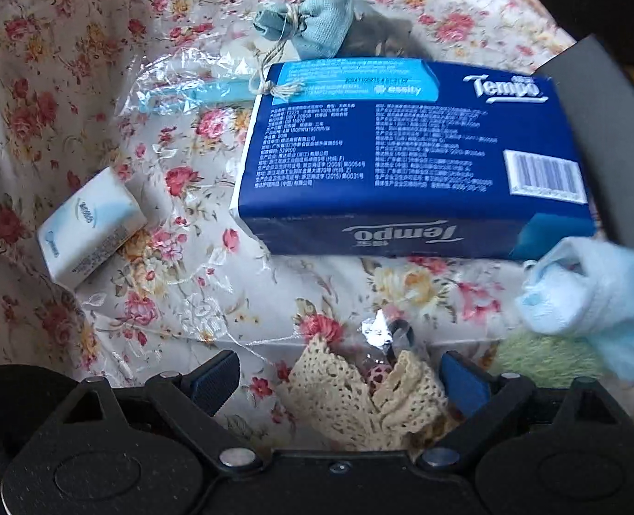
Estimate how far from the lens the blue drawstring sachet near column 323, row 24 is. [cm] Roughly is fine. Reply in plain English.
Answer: The estimated depth of the blue drawstring sachet near column 323, row 24 from the camera is 14 cm.
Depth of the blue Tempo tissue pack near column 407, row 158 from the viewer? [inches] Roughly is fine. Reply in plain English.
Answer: The blue Tempo tissue pack near column 407, row 158 sits 5 in from the camera.
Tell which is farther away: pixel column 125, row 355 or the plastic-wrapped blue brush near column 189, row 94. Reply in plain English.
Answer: In this photo, of pixel column 125, row 355 and the plastic-wrapped blue brush near column 189, row 94, the more distant one is the plastic-wrapped blue brush near column 189, row 94.
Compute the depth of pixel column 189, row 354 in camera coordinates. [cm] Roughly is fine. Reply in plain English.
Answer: Along the camera's viewing axis, pixel column 189, row 354 is 17 cm out.
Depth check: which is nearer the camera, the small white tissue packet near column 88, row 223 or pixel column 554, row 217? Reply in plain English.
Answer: The small white tissue packet near column 88, row 223 and pixel column 554, row 217 differ in depth, and the closer of them is pixel column 554, row 217.
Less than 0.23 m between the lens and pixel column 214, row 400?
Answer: yes
